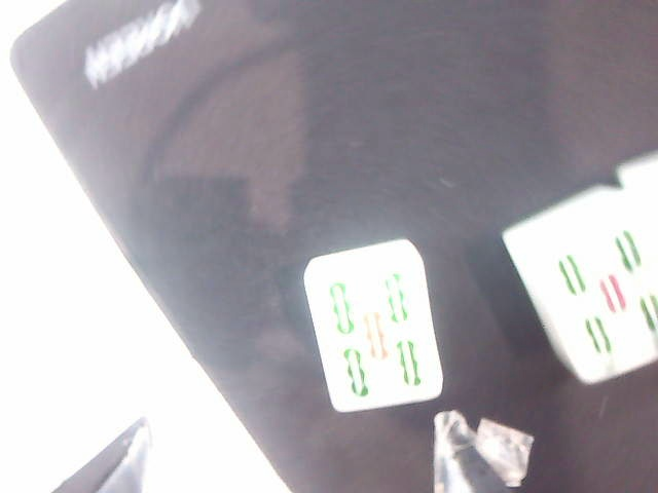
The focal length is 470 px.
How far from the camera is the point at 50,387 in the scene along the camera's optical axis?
0.170 m

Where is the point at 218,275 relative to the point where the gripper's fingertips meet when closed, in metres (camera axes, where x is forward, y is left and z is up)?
(0.059, 0.030, 0.029)

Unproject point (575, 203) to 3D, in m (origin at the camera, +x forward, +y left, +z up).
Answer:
(0.137, -0.070, 0.013)

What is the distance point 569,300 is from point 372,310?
54 mm

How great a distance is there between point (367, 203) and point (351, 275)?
0.027m

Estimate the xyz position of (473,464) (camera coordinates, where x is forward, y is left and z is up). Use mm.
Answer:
(81, -23, -38)

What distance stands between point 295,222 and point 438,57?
0.212ft

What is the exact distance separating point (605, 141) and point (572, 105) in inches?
0.58

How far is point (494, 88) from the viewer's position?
13.6cm

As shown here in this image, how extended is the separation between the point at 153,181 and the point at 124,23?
46 mm

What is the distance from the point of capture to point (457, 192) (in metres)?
0.143

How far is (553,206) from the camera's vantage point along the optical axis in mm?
142

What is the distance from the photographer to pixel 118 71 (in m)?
0.140

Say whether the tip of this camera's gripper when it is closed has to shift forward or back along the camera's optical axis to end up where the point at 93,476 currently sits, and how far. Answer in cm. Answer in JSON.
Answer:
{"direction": "back", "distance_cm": 1.7}

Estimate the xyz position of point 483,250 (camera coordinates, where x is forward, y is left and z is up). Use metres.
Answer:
(0.147, -0.046, -0.001)

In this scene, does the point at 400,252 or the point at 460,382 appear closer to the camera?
the point at 400,252

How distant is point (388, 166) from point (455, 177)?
0.021 meters

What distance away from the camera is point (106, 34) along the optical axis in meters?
0.138

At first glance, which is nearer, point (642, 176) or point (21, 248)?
point (642, 176)

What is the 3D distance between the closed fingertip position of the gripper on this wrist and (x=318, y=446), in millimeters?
79

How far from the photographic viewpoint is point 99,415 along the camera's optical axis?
0.172 metres

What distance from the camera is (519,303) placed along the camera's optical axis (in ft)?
0.492

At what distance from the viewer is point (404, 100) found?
0.452ft

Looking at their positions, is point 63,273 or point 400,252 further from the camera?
point 63,273

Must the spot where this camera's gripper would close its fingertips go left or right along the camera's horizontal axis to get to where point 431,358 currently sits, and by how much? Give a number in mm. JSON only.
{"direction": "right", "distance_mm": 36}
